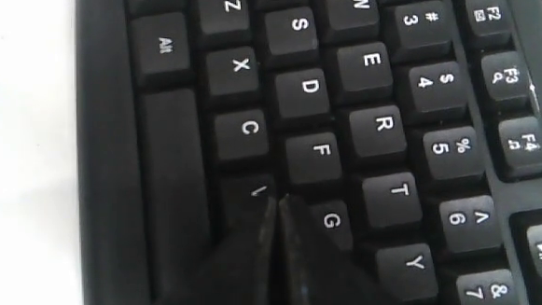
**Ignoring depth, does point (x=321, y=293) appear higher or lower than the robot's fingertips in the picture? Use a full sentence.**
Point (x=321, y=293) is lower in the picture.

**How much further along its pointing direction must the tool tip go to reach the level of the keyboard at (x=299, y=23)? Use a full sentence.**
Moving straight along its axis, the tool tip reaches the level of the keyboard at (x=299, y=23) after 36 mm.

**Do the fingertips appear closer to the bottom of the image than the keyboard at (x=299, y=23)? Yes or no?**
Yes.

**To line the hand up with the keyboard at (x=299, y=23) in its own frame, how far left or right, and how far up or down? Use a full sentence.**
Aligning the claw with the keyboard at (x=299, y=23) in gripper coordinates takes 7 mm to the right and 54 mm up.

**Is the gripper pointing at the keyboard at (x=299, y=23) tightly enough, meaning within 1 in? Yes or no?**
No

